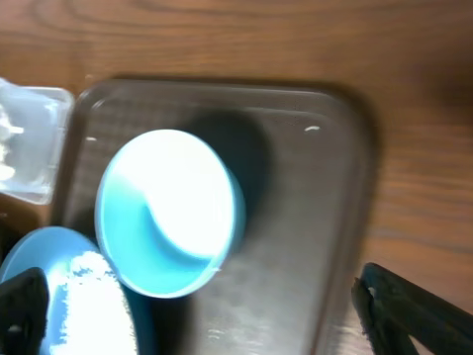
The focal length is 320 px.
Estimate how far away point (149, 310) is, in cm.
27.4
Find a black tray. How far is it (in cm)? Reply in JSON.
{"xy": [289, 136], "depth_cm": 23.6}
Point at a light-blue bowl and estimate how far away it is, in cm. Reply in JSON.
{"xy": [170, 216], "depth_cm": 28.1}
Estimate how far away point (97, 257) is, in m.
0.319
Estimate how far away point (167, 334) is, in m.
0.271
